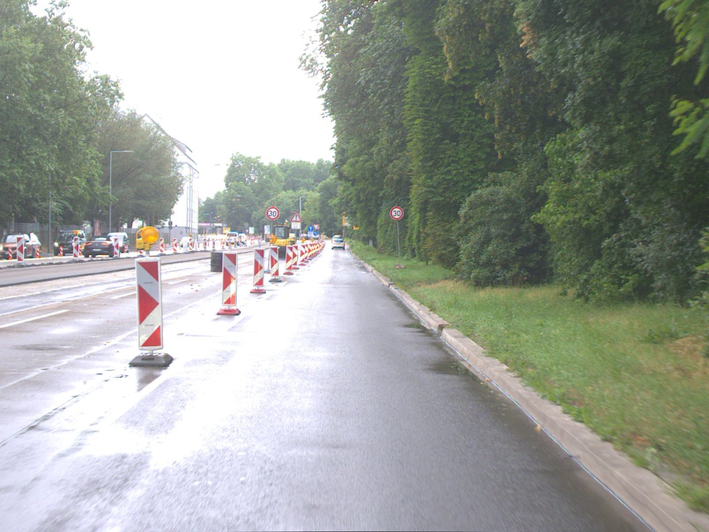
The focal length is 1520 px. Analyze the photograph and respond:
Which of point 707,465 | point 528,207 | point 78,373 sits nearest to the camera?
point 707,465

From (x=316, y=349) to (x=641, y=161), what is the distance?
18.5 feet

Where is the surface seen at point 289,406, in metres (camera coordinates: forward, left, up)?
(13.95, 0.60, -1.28)

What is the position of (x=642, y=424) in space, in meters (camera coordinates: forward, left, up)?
(10.95, -2.08, -1.13)

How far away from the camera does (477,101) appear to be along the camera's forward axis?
146 ft

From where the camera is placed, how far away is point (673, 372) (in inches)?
586

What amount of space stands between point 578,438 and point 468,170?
33.6 m

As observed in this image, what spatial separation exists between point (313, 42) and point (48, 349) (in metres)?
45.9

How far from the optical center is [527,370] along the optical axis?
52.8 ft

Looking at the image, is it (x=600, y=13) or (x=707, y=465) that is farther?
(x=600, y=13)

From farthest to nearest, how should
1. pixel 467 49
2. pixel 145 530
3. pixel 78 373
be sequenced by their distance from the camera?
pixel 467 49 > pixel 78 373 > pixel 145 530

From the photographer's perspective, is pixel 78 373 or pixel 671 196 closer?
pixel 78 373

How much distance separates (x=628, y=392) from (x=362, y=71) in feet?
166

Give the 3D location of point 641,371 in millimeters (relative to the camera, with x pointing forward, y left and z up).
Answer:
(14774, -2788, -1022)

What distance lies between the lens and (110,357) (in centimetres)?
1907

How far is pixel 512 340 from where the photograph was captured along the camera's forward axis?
19.0 metres

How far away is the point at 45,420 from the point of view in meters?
12.5

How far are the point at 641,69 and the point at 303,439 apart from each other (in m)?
11.6

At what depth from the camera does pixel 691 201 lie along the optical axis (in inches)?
930

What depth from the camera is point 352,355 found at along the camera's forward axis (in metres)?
20.3

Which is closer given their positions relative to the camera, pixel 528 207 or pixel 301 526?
pixel 301 526

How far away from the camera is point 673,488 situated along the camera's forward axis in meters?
8.68

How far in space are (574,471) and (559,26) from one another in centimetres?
1446
